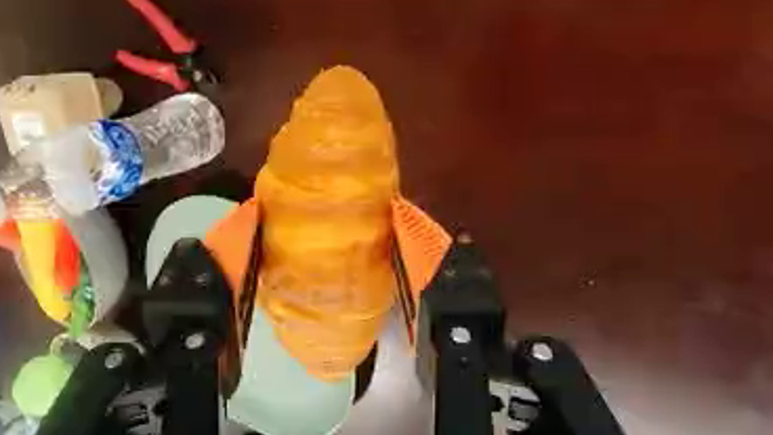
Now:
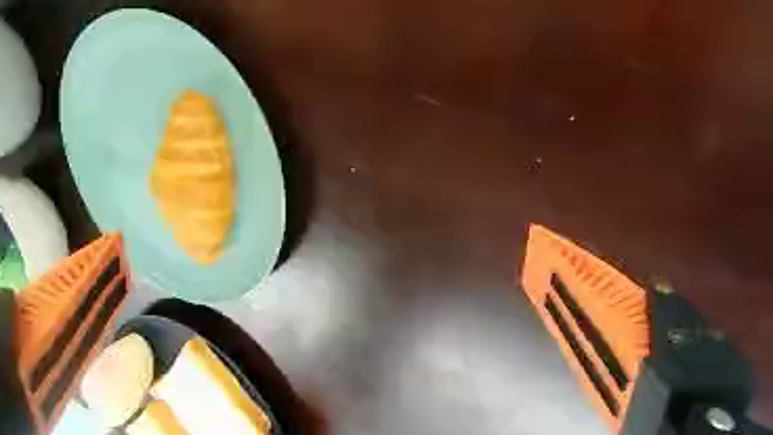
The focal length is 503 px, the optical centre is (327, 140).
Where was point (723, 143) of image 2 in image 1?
[727, 300]
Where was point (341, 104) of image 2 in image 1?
hidden
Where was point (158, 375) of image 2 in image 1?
out of view
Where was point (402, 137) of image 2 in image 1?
hidden
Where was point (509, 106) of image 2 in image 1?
[535, 269]
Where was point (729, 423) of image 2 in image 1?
on the gripper
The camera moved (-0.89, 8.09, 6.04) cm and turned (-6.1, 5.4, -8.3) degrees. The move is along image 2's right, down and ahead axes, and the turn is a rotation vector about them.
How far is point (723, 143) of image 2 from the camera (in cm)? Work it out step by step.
Same point in image 1: (727, 300)
Lens distortion: small
With the camera's turn undone = (727, 300) rotated by (6.1, -5.4, 8.3) degrees = (624, 282)
Shift in y = 282 - 143 = 139 px
Pixels from centre = 282 - 140 = 142 px
Depth = (focal length * move down - pixels from centre * move ahead) / shift = (503 * 8.09 - 142 * 6.04) / 139 = (4069.27 - 857.68) / 139 = 3211.59 / 139 = 23.1 cm
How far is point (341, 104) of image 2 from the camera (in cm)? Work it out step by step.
Same point in image 1: hidden, so can't triangulate
Estimated depth: about 32.7 cm
